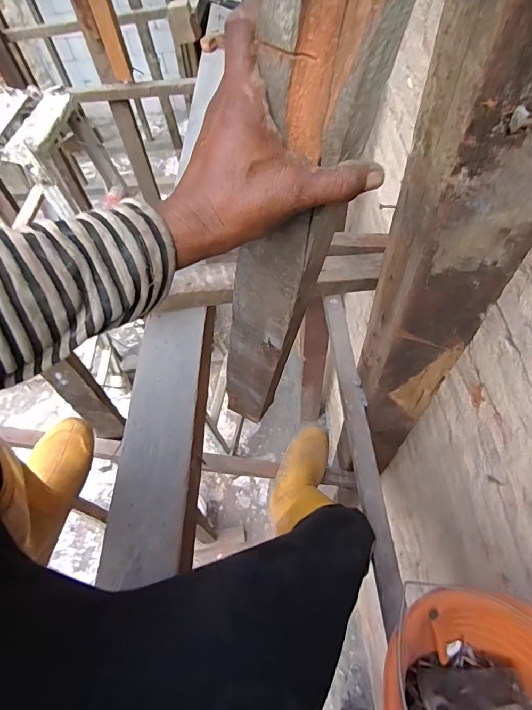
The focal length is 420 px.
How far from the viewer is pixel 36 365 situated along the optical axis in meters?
0.249

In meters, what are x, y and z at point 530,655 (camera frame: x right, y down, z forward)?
(0.299, 0.339, 0.488)

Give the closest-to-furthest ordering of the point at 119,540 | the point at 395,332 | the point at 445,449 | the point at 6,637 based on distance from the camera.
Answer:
the point at 6,637 → the point at 395,332 → the point at 119,540 → the point at 445,449

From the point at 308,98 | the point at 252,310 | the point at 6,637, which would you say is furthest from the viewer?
the point at 252,310

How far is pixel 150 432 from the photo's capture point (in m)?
0.668

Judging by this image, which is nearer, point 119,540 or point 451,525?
point 119,540

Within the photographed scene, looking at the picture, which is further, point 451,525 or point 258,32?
point 451,525

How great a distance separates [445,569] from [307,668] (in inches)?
21.77

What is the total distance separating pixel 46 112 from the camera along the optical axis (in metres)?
1.064

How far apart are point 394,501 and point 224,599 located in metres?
0.897

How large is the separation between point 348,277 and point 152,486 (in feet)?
1.686

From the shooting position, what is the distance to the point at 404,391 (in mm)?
693

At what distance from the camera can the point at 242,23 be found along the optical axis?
224mm

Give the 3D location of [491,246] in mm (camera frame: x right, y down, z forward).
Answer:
(220, -106, 406)

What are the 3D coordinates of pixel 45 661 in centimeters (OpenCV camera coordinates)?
(-17.3, 24.0, 33.7)

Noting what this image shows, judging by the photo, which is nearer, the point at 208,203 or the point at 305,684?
the point at 208,203

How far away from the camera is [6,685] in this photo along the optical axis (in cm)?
31.8

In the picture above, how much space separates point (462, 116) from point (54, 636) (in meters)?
0.507

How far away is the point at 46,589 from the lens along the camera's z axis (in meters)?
0.345

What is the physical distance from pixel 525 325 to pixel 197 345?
0.495 meters

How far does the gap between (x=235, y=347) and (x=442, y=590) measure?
36.2 centimetres

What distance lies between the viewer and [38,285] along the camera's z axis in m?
0.207

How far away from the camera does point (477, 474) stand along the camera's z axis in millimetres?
714
